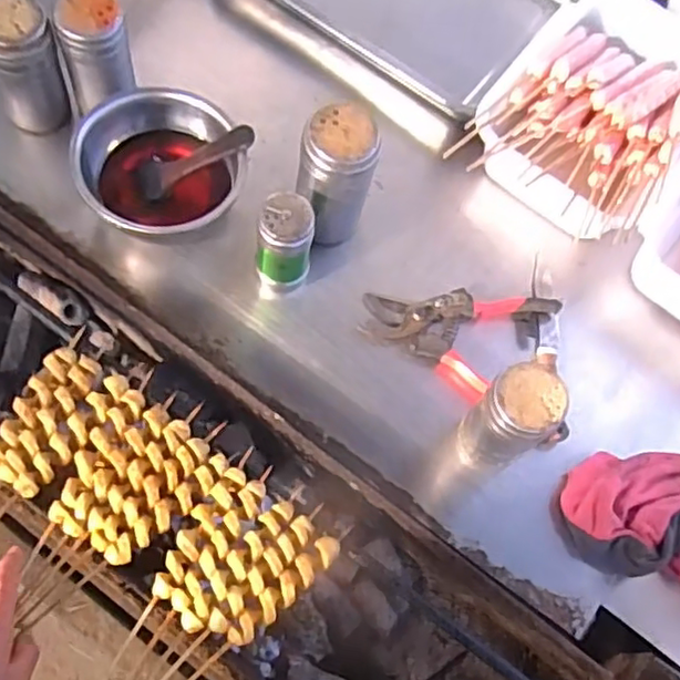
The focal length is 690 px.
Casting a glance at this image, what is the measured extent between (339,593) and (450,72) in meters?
0.58

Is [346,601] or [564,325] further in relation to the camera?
[564,325]

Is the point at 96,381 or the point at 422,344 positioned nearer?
the point at 96,381

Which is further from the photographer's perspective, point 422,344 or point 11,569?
point 422,344

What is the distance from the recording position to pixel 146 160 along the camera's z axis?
71.9cm

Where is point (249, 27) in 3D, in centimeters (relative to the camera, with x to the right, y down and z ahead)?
(-10.3, -33.7, 86.4)

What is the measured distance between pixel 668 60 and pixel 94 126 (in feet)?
2.03

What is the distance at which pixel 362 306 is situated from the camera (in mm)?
719

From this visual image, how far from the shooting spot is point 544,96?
0.76m

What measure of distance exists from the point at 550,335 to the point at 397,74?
1.114ft

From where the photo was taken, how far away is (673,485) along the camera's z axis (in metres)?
0.64

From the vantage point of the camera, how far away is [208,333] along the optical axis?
2.253 ft

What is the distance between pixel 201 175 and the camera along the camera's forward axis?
28.32 inches

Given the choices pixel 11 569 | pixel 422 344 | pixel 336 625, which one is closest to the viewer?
pixel 11 569

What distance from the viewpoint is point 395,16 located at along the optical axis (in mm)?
883

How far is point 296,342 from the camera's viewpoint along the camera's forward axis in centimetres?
69.5

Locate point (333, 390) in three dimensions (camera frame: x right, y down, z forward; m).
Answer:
(-0.006, 0.056, 0.678)

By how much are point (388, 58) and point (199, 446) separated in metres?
0.50

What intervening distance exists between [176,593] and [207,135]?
43.1cm

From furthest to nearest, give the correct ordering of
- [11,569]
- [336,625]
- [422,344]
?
[422,344]
[336,625]
[11,569]

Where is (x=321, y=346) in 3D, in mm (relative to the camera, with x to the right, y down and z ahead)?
(-19, 14, 697)

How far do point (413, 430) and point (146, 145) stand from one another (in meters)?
0.38

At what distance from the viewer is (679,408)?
718 mm
